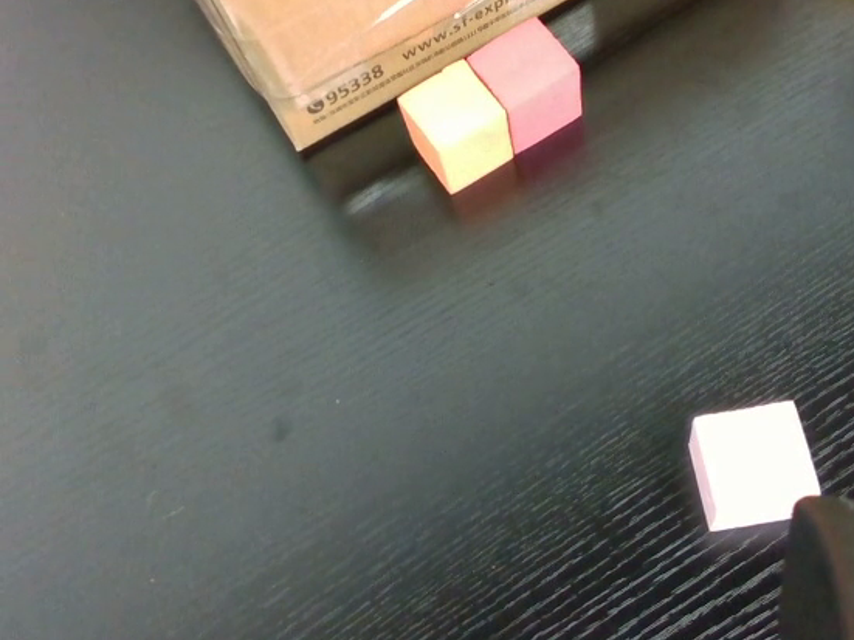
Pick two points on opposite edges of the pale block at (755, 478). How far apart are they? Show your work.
True size ≈ 4.1 cm
Endpoints: (739, 410), (767, 523)
Size in pixels = √((767 − 739)² + (523 − 410)²) = 116 px
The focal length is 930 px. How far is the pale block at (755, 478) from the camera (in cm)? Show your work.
Depth = focal length × true size / size in pixels = 930 × 4.1 / 116 = 32.9 cm
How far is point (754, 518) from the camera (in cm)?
34.2
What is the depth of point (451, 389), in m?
0.394
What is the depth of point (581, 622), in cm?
34.7
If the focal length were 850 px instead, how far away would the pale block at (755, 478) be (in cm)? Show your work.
Depth = focal length × true size / size in pixels = 850 × 4.1 / 116 = 30.0 cm
